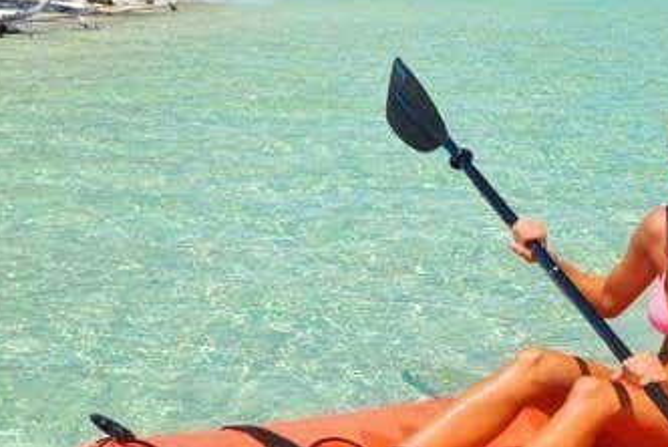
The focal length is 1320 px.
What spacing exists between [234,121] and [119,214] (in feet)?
16.1

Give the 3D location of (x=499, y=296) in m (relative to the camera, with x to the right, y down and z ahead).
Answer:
(0.94, 0.42, 7.43)

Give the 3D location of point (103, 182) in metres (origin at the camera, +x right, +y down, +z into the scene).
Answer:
(-1.82, -0.32, 10.83)

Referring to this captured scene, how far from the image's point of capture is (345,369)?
20.4 ft

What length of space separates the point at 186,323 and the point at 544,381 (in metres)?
3.31

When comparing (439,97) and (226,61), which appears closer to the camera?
(439,97)

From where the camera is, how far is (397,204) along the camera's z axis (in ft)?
32.6

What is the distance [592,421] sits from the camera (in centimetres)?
381

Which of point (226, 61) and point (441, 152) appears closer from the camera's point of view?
point (441, 152)

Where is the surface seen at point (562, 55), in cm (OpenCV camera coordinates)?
(410, -303, 2362)

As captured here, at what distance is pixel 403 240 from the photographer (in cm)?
873

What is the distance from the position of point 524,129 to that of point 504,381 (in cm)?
1021

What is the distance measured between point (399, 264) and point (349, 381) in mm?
2127

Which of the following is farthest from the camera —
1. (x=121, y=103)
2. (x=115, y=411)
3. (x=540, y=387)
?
(x=121, y=103)

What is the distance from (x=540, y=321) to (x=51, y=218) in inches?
156

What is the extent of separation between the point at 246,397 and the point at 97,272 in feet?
7.83

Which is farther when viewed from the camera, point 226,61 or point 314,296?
point 226,61

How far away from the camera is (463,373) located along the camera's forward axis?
20.2 ft

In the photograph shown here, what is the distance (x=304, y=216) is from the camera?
9.49m

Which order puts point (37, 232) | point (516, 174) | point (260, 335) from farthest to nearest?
point (516, 174) → point (37, 232) → point (260, 335)

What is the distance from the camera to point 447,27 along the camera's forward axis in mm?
31803

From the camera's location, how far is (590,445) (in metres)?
3.84

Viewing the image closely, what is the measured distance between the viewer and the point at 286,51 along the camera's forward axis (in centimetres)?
2379
